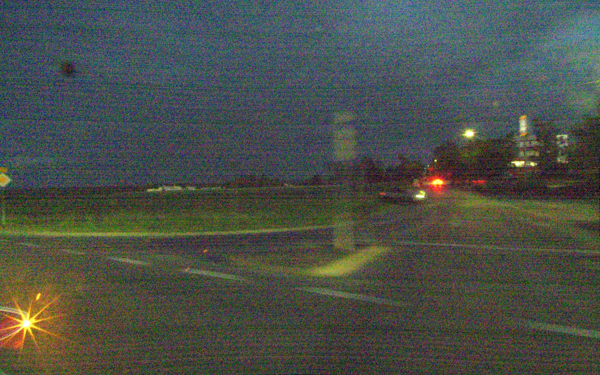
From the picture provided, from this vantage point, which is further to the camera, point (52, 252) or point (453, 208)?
point (453, 208)

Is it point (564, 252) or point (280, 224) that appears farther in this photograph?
point (280, 224)

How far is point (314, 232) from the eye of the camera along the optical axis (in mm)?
13467

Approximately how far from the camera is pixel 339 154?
27.0 ft

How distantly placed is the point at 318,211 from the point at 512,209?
51.0 ft

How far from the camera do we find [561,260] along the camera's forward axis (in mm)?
7198

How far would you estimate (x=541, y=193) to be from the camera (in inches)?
1430

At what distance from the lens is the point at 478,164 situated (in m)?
46.3

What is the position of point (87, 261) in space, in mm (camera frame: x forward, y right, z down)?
(7544, -5226, 1609)

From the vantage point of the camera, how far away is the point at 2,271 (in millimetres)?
6529

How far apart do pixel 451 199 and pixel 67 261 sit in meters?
35.4

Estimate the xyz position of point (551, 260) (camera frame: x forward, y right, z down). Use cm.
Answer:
(717, 587, 150)

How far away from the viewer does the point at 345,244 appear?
28.8 feet

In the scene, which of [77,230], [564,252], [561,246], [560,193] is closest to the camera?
[564,252]

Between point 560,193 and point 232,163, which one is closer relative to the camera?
point 232,163

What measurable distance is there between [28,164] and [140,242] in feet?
42.7

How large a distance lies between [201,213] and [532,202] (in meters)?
29.4

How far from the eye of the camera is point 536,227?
1288 cm

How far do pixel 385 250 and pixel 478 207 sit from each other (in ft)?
68.2

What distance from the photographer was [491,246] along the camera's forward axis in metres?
9.29

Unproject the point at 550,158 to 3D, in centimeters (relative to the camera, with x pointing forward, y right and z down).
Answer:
(7770, 6342, -846)

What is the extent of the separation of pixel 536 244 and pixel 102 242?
14321mm

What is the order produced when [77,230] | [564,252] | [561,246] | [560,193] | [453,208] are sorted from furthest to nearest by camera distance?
[560,193] > [453,208] > [77,230] > [561,246] > [564,252]
